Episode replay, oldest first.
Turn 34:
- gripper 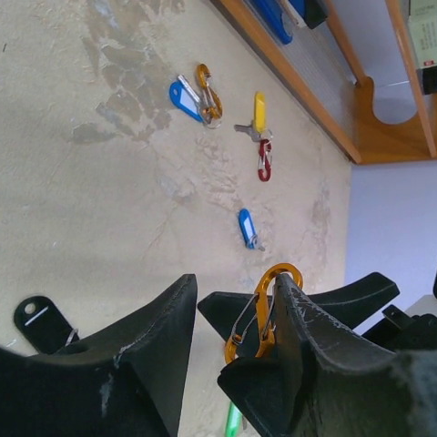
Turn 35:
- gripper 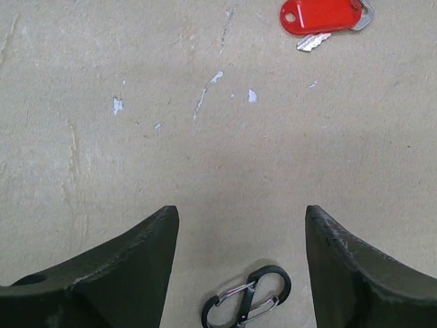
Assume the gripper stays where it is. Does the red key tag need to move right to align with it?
No
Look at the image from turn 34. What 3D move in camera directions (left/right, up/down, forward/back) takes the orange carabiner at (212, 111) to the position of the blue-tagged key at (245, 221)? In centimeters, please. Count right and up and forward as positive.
3.0, -10.4, 5.5
